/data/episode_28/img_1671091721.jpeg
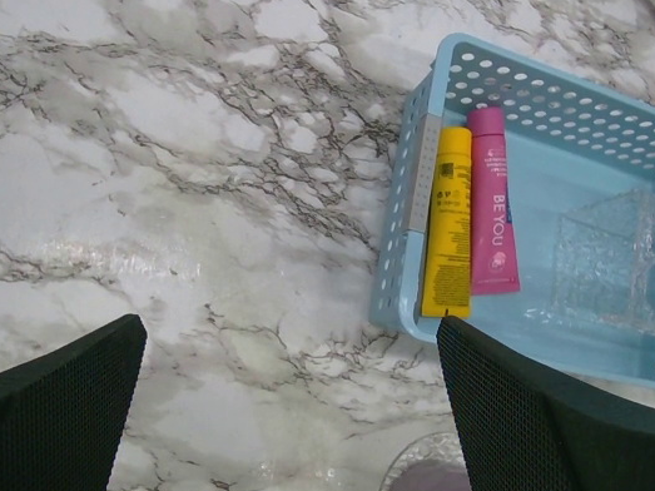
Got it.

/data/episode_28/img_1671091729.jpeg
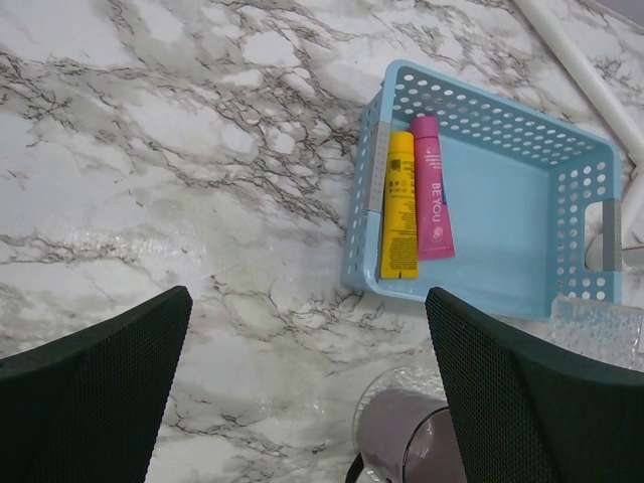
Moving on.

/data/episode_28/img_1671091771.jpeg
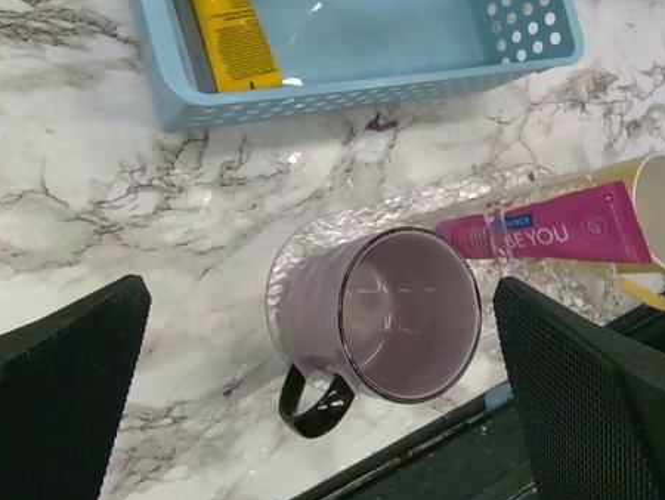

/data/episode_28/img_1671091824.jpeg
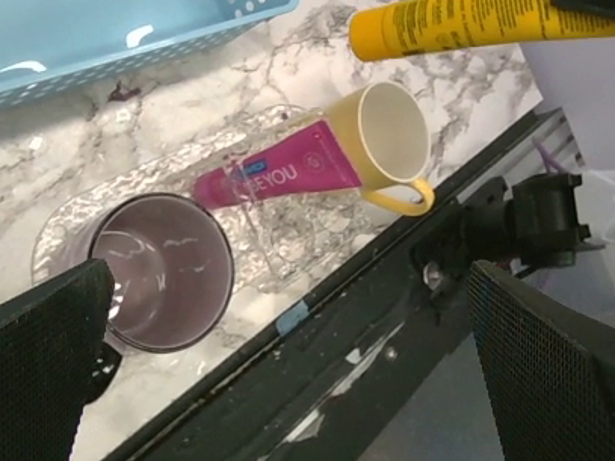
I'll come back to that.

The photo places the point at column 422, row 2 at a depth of 29cm.
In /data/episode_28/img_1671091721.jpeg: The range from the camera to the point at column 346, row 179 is 39cm.
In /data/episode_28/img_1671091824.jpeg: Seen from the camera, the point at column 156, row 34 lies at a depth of 45cm.
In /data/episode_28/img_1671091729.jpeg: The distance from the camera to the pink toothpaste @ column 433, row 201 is 41cm.
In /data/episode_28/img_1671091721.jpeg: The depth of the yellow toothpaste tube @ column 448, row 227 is 38cm.
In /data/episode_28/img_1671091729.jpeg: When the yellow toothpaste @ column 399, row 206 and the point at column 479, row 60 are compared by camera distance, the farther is the point at column 479, row 60.
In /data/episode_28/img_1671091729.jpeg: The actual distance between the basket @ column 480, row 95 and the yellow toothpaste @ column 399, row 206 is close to 13cm.
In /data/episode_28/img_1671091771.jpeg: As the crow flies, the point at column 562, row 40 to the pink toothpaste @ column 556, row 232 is 16cm.
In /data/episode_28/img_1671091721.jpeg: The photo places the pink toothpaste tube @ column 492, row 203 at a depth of 40cm.
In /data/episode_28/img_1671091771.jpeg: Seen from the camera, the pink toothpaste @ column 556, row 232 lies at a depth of 32cm.
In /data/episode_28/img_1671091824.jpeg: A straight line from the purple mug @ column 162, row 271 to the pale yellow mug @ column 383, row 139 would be 21cm long.
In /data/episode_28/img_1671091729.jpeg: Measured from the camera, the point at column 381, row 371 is 39cm away.
